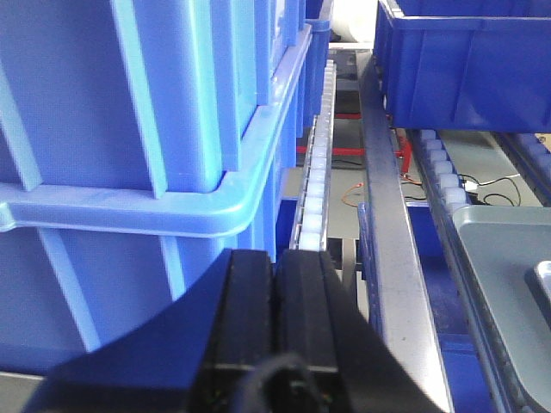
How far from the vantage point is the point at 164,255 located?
0.738 ft

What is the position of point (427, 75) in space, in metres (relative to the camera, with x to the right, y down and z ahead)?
(0.236, -0.162, 0.625)

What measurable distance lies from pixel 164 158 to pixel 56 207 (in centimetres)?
5.7

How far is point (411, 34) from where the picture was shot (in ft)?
1.977

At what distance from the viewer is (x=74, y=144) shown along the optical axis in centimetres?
21.3

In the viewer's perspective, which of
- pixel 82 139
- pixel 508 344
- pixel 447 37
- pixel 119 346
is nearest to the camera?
pixel 119 346

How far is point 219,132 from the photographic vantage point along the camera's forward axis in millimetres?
230

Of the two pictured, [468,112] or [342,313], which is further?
[468,112]

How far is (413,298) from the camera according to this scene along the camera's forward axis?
337 millimetres

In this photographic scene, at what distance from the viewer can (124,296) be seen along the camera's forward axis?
256 mm

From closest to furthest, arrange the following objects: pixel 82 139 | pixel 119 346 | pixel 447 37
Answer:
pixel 119 346 → pixel 82 139 → pixel 447 37

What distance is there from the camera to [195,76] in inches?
7.63

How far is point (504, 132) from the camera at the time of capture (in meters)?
0.654

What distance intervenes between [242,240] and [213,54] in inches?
4.10

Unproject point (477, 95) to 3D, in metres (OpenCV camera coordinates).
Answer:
(0.303, -0.129, 0.614)

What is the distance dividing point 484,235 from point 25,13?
1.492ft

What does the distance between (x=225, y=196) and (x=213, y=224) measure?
1.7 cm

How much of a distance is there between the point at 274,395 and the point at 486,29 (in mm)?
622

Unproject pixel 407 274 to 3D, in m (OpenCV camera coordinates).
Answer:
(0.121, 0.074, 0.362)

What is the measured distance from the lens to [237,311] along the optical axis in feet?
0.282

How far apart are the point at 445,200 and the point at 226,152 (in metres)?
0.377

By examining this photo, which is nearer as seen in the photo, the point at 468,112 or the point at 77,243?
the point at 77,243
